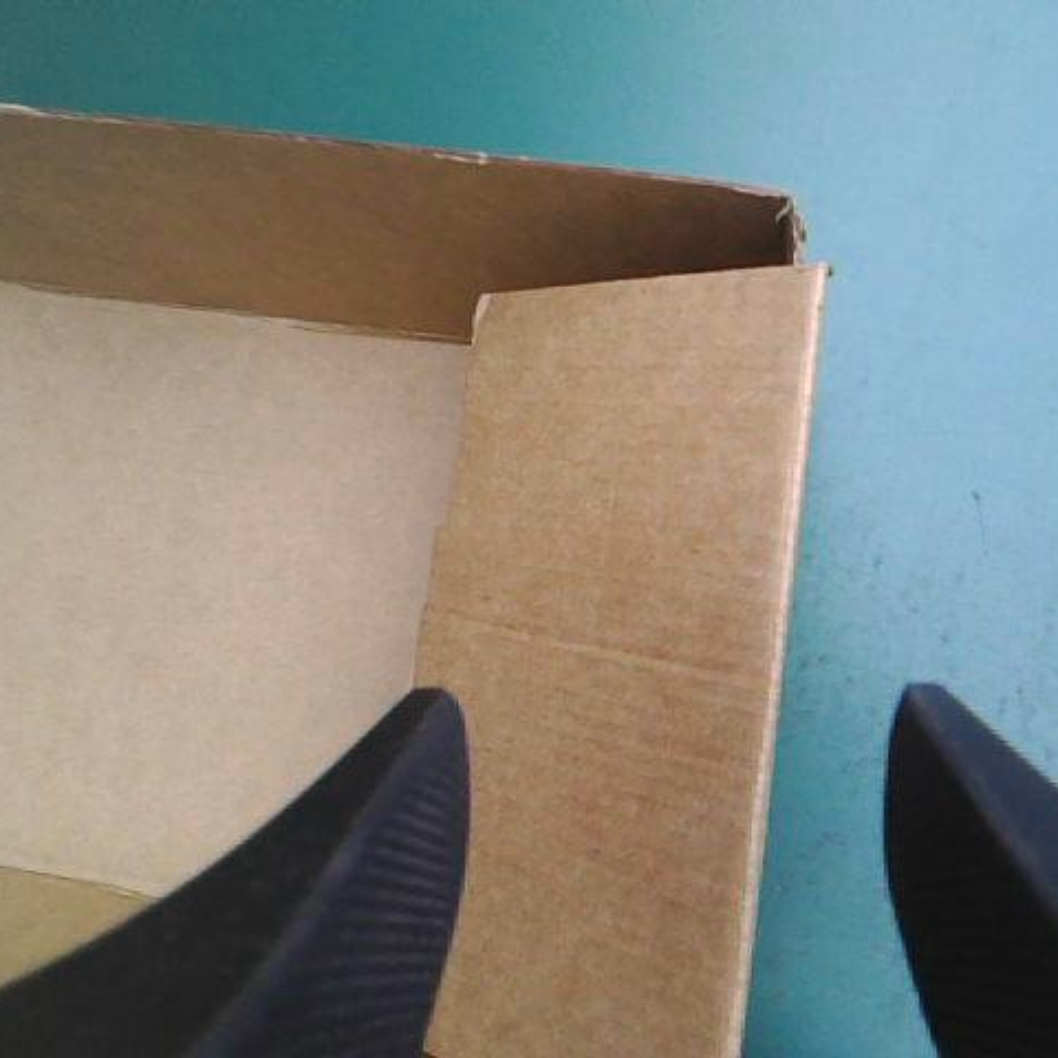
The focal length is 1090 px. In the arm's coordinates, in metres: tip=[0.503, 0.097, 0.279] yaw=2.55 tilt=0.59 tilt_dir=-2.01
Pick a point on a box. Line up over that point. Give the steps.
Box: pixel (331, 424)
Going straight down, the gripper lands at: (726, 741)
Error right in the picture ≈ -0.127 m
Error up in the picture ≈ 0.097 m
Picture right, in the arm's axes = (cos(yaw), sin(yaw)) = (cos(2.55), sin(2.55)) = (-0.830, 0.558)
Picture up, in the arm's axes = (-sin(yaw), cos(yaw)) = (-0.558, -0.830)
Move = error right × picture right + error up × picture up = -0.127 × (-0.830, 0.558) + 0.097 × (-0.558, -0.830) = (0.051, -0.151) m
New position = tip + move = (0.503, 0.097) + (0.051, -0.151) = (0.554, -0.054) m
Distance to move = √(0.051² + (-0.151)²) = 0.159 m
Lined up before moving (within 0.02 m)? 0.159 ≥ 0.02, so no
